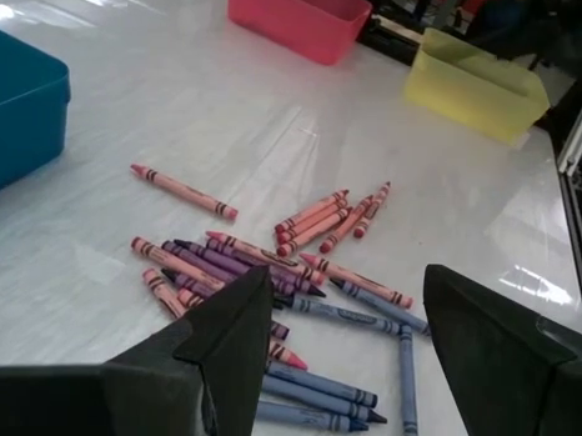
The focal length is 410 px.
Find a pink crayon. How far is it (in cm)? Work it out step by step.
Location: (177, 188)
Edges: (132, 167), (236, 216)
Apparent span = sqrt((236 - 132)^2 + (216 - 167)^2) = 115 px
Physical span: about 9.3 cm
Depth = focal length * physical span / apparent span = 410 * 9.3 / 115 = 33.2 cm
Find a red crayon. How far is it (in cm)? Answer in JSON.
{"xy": [141, 246], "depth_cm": 27.2}
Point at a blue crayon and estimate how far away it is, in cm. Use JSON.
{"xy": [277, 369], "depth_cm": 23.5}
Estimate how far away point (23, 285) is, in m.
0.233
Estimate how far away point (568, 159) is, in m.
0.566
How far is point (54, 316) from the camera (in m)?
0.228
